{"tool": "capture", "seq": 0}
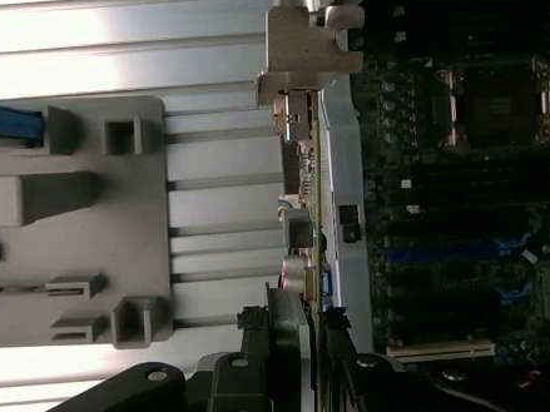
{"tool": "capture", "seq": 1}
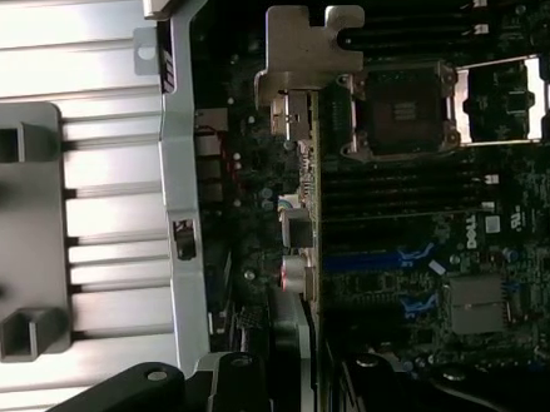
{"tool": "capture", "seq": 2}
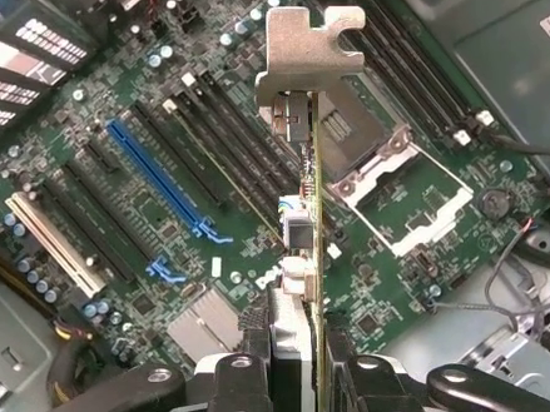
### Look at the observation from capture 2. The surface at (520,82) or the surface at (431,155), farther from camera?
The surface at (431,155)

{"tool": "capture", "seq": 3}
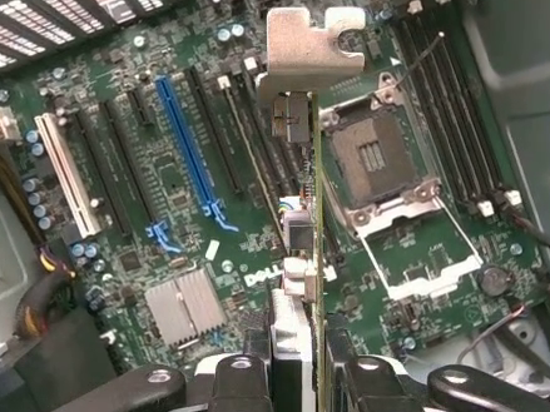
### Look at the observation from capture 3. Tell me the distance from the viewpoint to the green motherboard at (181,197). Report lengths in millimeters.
About 337 millimetres

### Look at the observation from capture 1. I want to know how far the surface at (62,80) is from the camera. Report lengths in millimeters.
About 392 millimetres

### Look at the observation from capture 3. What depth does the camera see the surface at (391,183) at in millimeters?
About 343 millimetres

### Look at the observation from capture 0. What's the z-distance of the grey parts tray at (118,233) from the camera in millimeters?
About 415 millimetres

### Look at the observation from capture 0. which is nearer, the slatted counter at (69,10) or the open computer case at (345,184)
The open computer case

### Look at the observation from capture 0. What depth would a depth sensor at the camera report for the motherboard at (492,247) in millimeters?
About 412 millimetres

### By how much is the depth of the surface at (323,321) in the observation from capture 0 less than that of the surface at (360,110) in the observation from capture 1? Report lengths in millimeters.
237 millimetres

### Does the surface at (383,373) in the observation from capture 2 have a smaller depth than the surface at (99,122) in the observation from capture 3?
Yes

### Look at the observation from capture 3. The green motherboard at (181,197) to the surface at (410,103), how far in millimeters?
About 171 millimetres

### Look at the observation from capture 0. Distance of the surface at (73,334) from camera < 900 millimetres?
Yes

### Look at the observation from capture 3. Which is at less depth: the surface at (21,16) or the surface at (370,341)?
The surface at (21,16)

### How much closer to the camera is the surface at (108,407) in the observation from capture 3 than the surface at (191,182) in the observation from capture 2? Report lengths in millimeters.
246 millimetres

